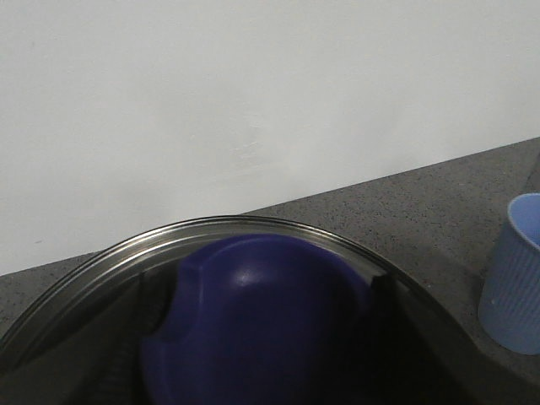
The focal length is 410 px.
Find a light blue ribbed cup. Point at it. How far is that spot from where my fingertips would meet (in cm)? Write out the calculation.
Where the fingertips would meet: at (269, 304), depth ≈ 11.6 cm
Light blue ribbed cup: at (509, 308), depth ≈ 30.8 cm
Ahead = object depth − fingertip depth = 30.8 − 11.6 = 19.2 cm
Right of the fingertips ≈ 17.6 cm
Down from the fingertips ≈ 5.7 cm
Straight-line distance = √(ahead² + right² + down²) = √(19.2² + 17.6² + 5.7²) = 26.7 cm
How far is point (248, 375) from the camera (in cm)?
9.9
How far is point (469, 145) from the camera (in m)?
0.548
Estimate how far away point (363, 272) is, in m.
0.173
